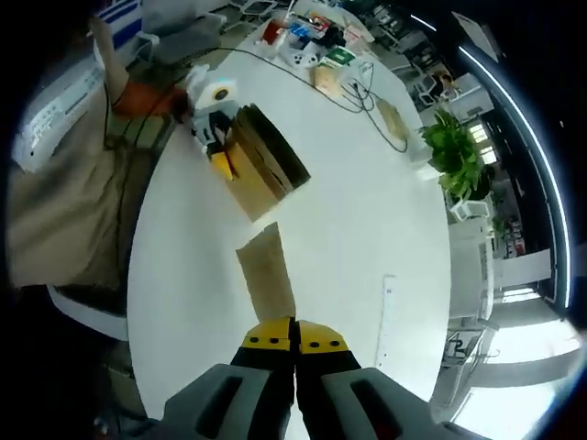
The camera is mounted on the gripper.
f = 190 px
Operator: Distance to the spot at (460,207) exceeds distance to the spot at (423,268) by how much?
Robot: About 145.3cm
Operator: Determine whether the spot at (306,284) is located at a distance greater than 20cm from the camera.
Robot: Yep
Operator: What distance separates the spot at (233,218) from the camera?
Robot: About 32.2cm
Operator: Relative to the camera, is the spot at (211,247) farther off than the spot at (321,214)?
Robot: Nope
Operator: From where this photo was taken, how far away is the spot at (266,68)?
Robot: About 44.0cm
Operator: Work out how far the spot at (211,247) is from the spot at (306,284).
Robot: About 19.0cm
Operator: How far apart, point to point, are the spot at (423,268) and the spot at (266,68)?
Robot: About 86.0cm
